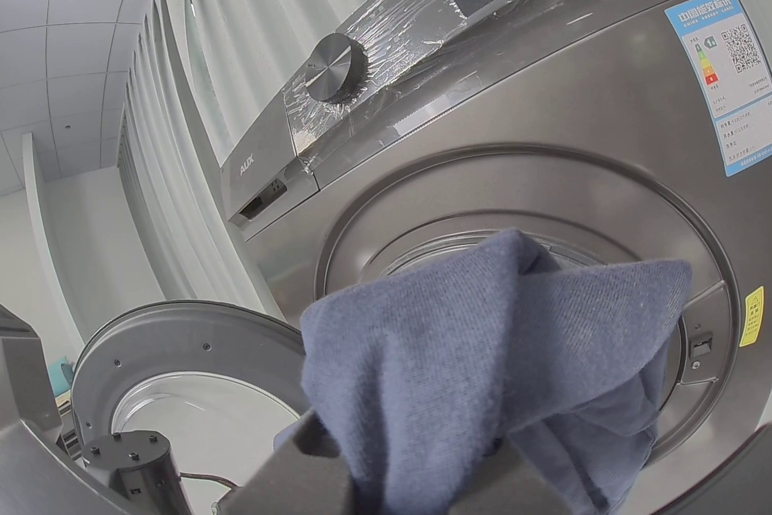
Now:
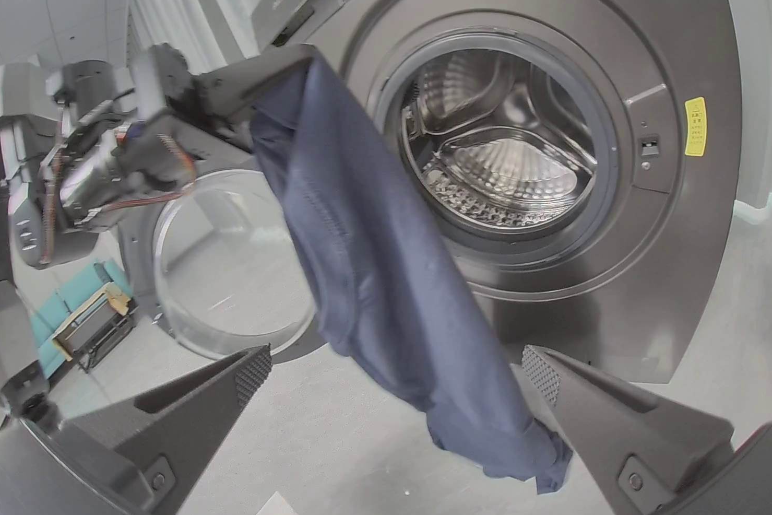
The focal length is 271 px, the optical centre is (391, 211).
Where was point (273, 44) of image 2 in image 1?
[244, 212]
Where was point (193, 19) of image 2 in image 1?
[180, 137]
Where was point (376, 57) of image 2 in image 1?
[361, 254]
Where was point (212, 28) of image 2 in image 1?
[197, 150]
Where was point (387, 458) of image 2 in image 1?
out of view
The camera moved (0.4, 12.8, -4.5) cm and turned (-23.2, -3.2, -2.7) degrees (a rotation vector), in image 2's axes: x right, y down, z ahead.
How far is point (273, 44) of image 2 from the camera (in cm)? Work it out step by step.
Match in image 1: (244, 212)
Lens distortion: too large to triangulate
Depth ≈ 38.1 cm
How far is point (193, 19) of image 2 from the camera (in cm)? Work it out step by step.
Match in image 1: (180, 137)
Lens distortion: too large to triangulate
Depth ≈ 117.7 cm
